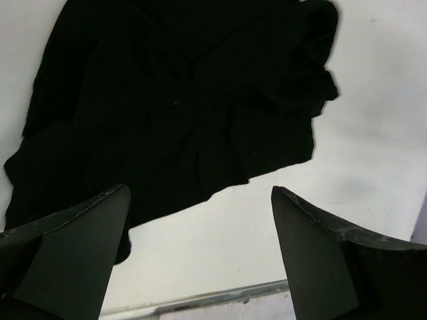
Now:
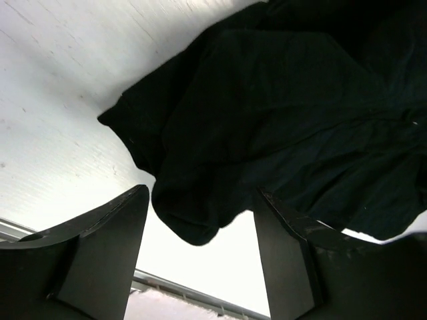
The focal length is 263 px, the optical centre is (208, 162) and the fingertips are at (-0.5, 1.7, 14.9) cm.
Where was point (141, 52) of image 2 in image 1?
out of view
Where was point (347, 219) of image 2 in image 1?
[243, 171]
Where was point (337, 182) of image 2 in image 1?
[199, 158]
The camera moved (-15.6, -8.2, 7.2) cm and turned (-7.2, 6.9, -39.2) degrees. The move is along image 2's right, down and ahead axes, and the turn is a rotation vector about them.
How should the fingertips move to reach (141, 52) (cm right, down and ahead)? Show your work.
In image 1: out of view, so can't triangulate
Estimated depth ≈ 15.1 cm
Right of the camera = (x − centre x) × depth / focal length = (141 − 208) × 15.1 / 263 = -3.8 cm
Down from the camera = (y − centre y) × depth / focal length = (52 − 162) × 15.1 / 263 = -6.3 cm
Offset = (right, down, depth) − fingertips = (-3.8, -6.3, 15.1) − (-0.5, 1.7, 14.9) = (-3.3, -8.0, 0.2) cm
If I closed now, would that point be between the fingertips? no
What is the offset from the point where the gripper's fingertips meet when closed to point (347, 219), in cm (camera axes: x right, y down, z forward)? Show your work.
In image 1: (243, 171)
Lens distortion: small
Corrected for the turn = (243, 171) rotated by (7.2, -6.9, 39.2) degrees = (211, 150)
Disparity in x = 211 − 347 = -136 px
Pixels from centre = 211 − 208 = 3 px
Depth = (focal length × move right − pixels from centre × move ahead) / disparity = (263 × (-15.6) − 3 × 7.2) / (-136) = (-4102.8 − 21.6) / (-136) = -4124.4 / (-136) = 30.3 cm
Right of the camera ≈ 16.2 cm
Down from the camera ≈ 6.6 cm
Offset = (right, down, depth) − fingertips = (16.2, 6.6, 30.3) − (-0.5, 1.7, 14.9) = (16.7, 4.9, 15.4) cm
If I closed now, would that point be between the fingertips? no
